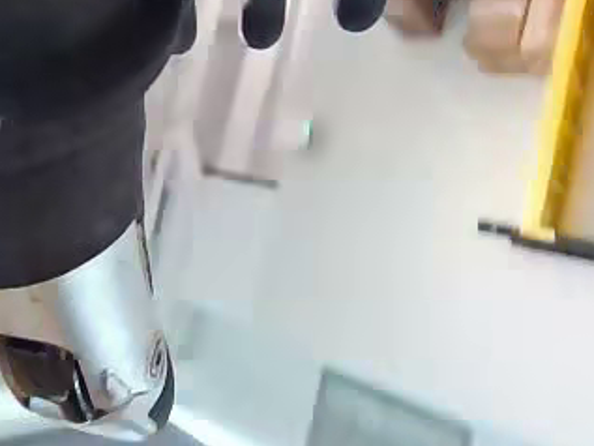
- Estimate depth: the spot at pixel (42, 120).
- 6 cm
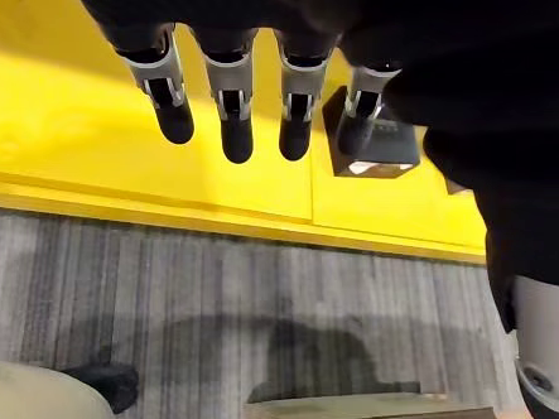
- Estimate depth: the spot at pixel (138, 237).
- 60 cm
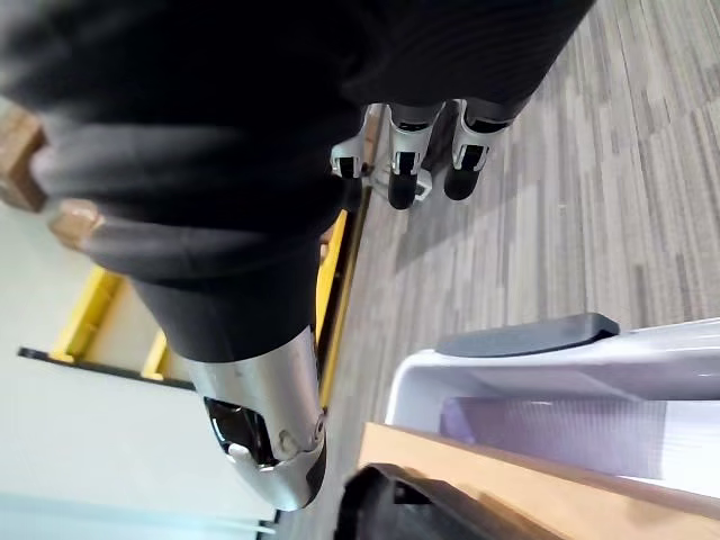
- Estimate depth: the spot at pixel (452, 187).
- 17 cm
